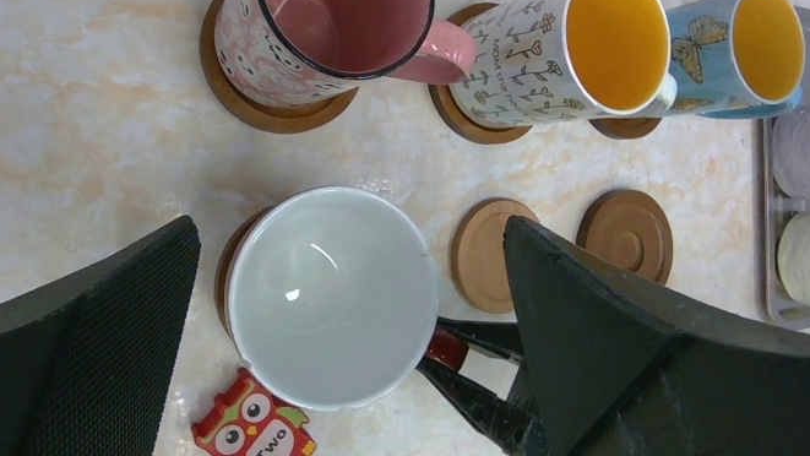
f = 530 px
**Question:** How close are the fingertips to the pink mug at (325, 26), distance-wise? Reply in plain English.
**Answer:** Distance is 22.6 cm.

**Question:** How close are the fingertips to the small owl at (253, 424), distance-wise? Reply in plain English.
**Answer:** Distance is 23.1 cm.

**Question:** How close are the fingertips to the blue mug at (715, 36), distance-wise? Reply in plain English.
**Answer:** Distance is 33.9 cm.

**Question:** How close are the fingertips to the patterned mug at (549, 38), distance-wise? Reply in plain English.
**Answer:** Distance is 20.0 cm.

